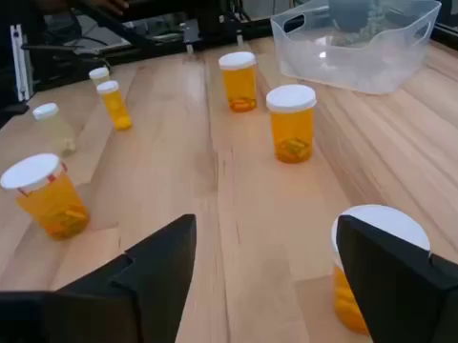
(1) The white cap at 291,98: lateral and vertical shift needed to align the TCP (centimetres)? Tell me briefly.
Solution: Roughly 3.4 centimetres right and 2.2 centimetres up.
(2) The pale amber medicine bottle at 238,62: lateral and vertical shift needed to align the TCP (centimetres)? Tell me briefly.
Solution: Roughly 1.6 centimetres left and 5.2 centimetres up.
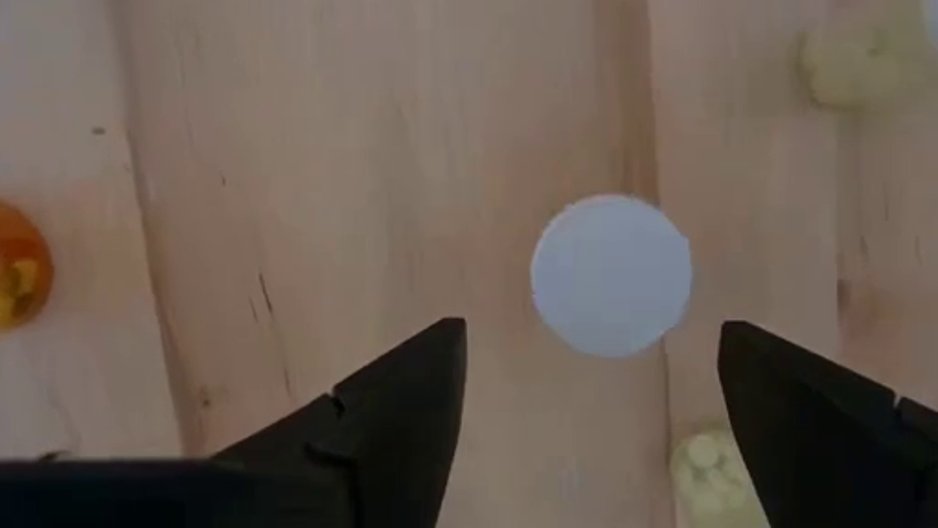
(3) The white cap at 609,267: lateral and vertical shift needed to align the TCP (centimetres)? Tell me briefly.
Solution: Roughly 0.1 centimetres right and 1.7 centimetres up.
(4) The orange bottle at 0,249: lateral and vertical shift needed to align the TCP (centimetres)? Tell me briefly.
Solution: Roughly 15.4 centimetres left and 0.2 centimetres up.
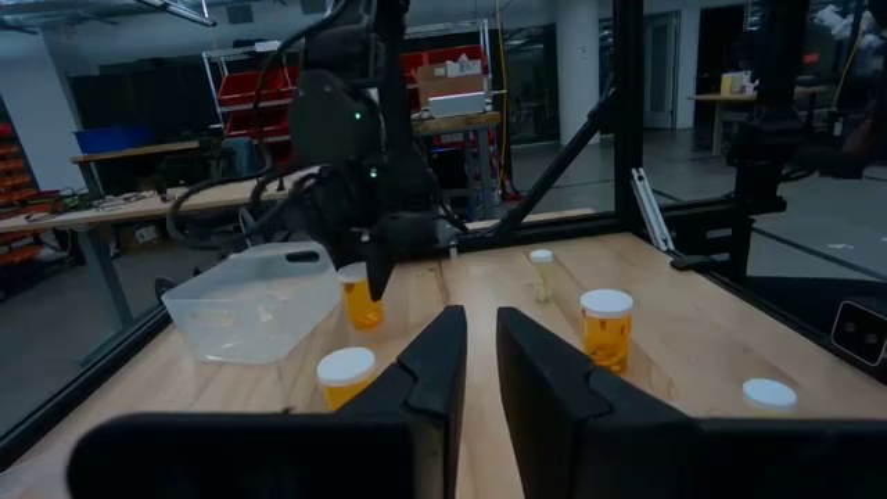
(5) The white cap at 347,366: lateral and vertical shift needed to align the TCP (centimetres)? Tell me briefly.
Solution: Roughly 8.8 centimetres left and 14.5 centimetres down.
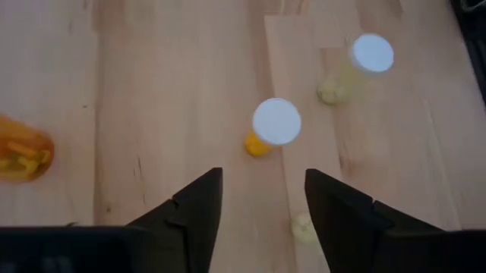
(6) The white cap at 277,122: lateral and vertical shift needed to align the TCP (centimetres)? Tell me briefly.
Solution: Roughly 0.8 centimetres right and 1.6 centimetres up.
